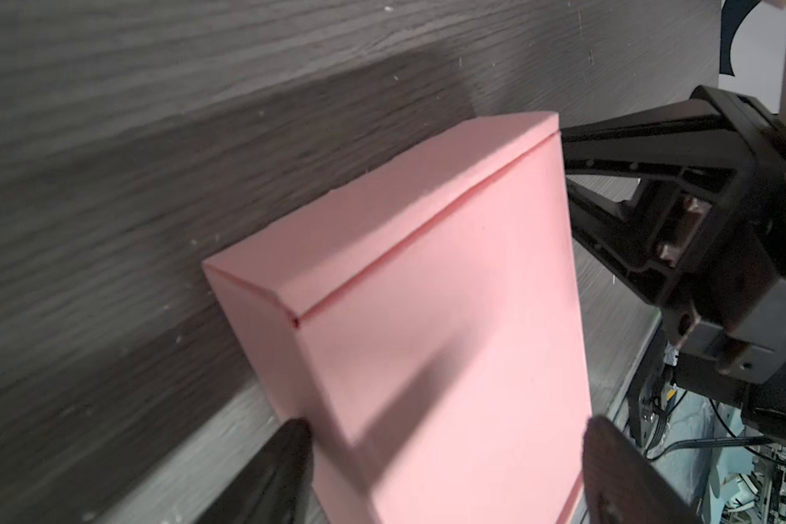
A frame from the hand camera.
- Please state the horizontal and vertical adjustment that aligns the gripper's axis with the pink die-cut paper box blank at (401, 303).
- left 0.8 cm, then up 2.9 cm
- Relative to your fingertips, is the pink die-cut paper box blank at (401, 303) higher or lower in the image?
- higher
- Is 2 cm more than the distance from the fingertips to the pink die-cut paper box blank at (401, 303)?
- nope
